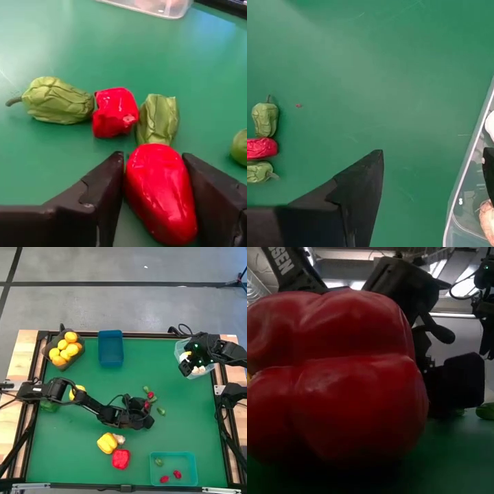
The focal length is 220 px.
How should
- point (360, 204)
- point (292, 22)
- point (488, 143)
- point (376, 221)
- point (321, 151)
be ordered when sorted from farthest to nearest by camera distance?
1. point (292, 22)
2. point (321, 151)
3. point (376, 221)
4. point (488, 143)
5. point (360, 204)

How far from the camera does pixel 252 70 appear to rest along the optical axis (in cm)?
28.9

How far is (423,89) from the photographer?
0.749ft

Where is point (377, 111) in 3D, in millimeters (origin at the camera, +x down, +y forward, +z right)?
(-13, 239, 8)

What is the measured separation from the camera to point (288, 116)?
0.874 feet

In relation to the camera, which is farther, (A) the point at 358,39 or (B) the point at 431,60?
(A) the point at 358,39

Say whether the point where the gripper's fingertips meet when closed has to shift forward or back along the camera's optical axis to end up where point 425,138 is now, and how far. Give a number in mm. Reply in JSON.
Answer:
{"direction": "forward", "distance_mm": 114}

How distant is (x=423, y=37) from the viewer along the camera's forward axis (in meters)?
0.237

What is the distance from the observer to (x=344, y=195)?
0.065 meters

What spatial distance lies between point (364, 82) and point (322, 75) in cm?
5.0

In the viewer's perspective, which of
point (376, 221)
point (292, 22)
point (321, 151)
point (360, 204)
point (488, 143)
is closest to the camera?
point (360, 204)

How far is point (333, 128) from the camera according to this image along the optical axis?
0.249 meters

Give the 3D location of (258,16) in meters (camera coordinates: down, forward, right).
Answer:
(-0.133, 0.300, -0.136)

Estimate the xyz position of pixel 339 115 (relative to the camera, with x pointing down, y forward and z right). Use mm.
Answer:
(-9, 250, -32)

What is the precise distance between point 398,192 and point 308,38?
203 millimetres

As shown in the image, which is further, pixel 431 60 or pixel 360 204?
pixel 431 60

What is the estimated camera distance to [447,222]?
0.203 m

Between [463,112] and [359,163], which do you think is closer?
[359,163]

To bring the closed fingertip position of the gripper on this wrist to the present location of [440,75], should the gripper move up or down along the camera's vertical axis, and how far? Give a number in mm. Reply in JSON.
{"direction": "up", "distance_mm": 69}

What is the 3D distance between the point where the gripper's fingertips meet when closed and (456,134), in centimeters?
12.1

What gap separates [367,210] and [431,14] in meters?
0.231

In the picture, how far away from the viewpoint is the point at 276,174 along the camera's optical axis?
0.259 m

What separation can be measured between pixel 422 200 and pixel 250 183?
187 mm

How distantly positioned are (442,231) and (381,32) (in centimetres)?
21.8

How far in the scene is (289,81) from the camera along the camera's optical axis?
273mm

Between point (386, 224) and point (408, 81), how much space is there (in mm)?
147

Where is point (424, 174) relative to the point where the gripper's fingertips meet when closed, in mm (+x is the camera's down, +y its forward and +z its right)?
(33, 110, 25)
